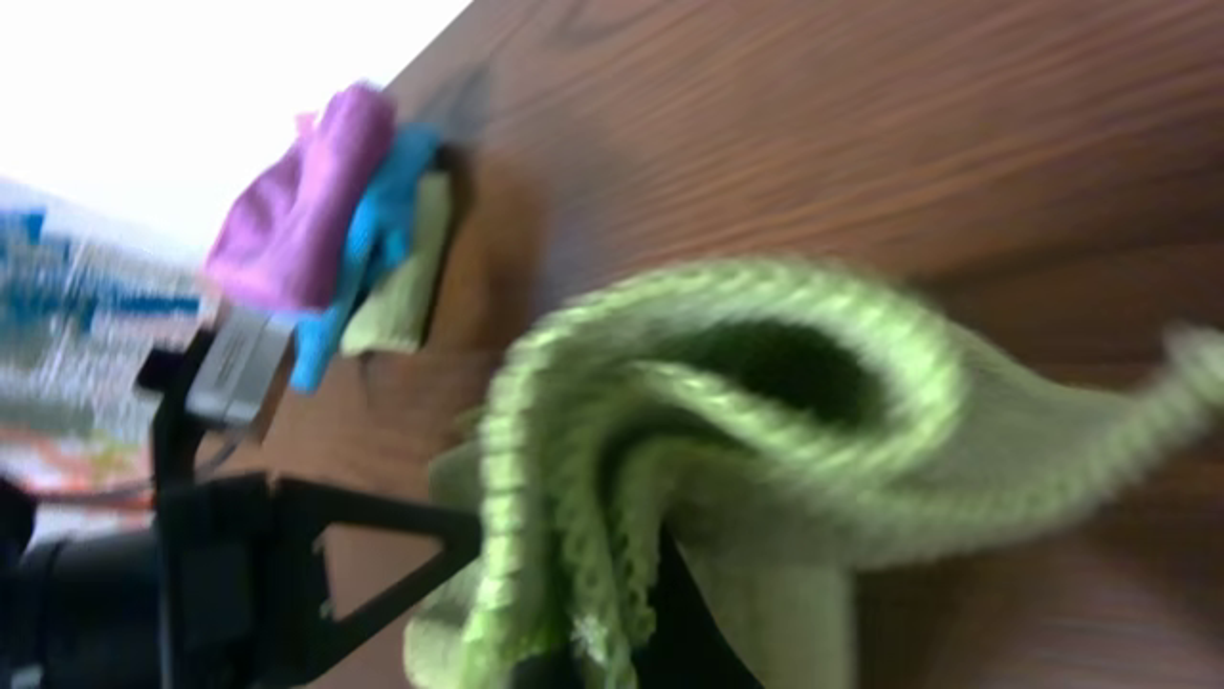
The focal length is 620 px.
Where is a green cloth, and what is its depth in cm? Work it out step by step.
Position in the image: (385, 328)
Edge pixels: (376, 349), (451, 202)
Span in pixels = sqrt((451 - 376)**2 + (349 - 202)**2) = 165 px
True span ~ 9.8 cm
Depth = focal length * true span / span in pixels = 620 * 9.8 / 165 = 36.8 cm
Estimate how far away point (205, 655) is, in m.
0.17
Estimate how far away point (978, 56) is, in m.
0.17
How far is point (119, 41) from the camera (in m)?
0.61
